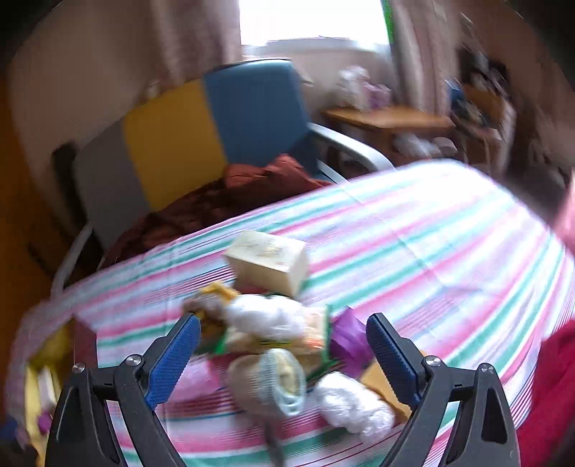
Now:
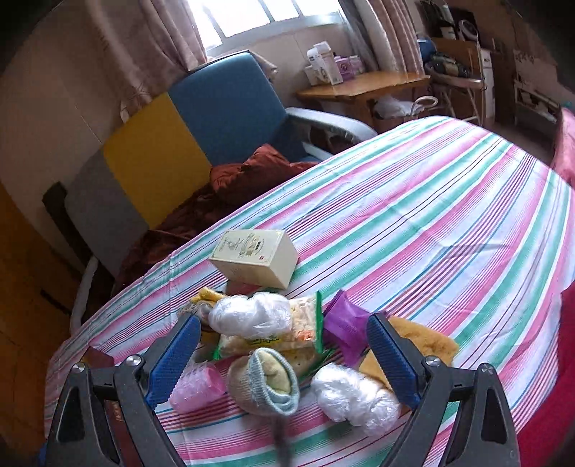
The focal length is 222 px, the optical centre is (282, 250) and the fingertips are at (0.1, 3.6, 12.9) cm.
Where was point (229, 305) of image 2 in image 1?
[247, 303]
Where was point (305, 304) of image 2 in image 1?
[317, 314]
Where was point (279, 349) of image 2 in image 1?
[291, 352]
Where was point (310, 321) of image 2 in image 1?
[320, 331]
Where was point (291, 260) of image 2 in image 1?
[303, 271]
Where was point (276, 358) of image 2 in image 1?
[288, 360]
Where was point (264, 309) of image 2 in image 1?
[283, 312]
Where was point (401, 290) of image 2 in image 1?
[402, 317]
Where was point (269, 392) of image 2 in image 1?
[277, 392]
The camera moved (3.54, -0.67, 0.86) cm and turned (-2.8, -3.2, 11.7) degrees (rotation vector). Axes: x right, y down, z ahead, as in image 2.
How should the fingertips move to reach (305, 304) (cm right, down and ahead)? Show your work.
In image 1: (317, 314)
Lens distortion: small
Corrected for the turn = (317, 314) rotated by (2.8, 3.2, -11.7) degrees = (340, 294)
Shift in x = 340 − 305 = 35 px
Pixels from centre = 340 − 282 = 58 px
Depth = (focal length × move right − pixels from centre × move ahead) / shift = (222 × 3.54 − 58 × 0.86) / 35 = (785.88 − 49.88) / 35 = 736 / 35 = 21.0 cm
Right of the camera = (x − centre x) × depth / focal length = (305 − 282) × 21.0 / 222 = 2.2 cm
Down from the camera = (y − centre y) × depth / focal length = (304 − 250) × 21.0 / 222 = 5.1 cm
From the fingertips = (right, down, depth) − fingertips = (2.2, 5.1, 21.0) − (0.1, 3.6, 12.9) = (2.1, 1.5, 8.1) cm
Between the fingers? no
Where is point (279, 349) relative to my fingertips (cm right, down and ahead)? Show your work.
In image 1: (291, 352)
Lens distortion: small
Corrected for the turn = (291, 352) rotated by (2.8, 3.2, -11.7) degrees = (322, 335)
Shift in x = 322 − 279 = 43 px
Pixels from centre = 322 − 282 = 40 px
Depth = (focal length × move right − pixels from centre × move ahead) / shift = (222 × 3.54 − 40 × 0.86) / 43 = (785.88 − 34.4) / 43 = 751.48 / 43 = 17.5 cm
Right of the camera ≈ -0.3 cm
Down from the camera ≈ 8.4 cm
From the fingertips = (right, down, depth) − fingertips = (-0.3, 8.4, 17.5) − (0.1, 3.6, 12.9) = (-0.4, 4.8, 4.6) cm
Between the fingers? no
